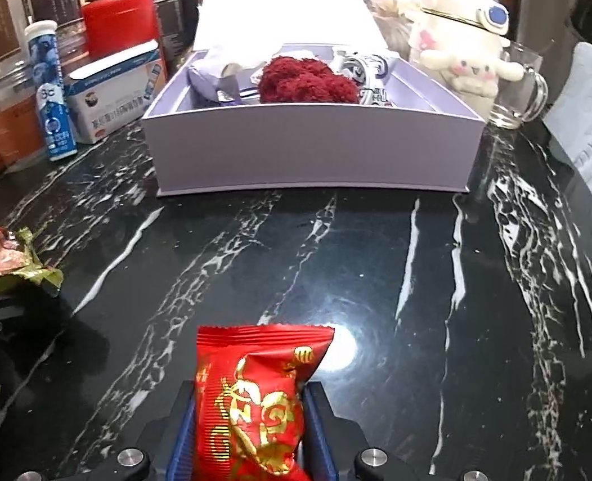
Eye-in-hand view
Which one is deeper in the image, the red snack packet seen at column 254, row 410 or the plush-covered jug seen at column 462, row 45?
The plush-covered jug, I'd say.

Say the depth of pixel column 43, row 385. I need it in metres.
I'd estimate 0.118 metres.

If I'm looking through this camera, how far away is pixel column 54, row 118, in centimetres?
Approximately 25.5 centimetres.

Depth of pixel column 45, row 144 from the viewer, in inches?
11.1 inches or so.

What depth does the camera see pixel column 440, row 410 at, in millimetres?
Somewhere near 120 millimetres.

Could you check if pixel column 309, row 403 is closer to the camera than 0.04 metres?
No.

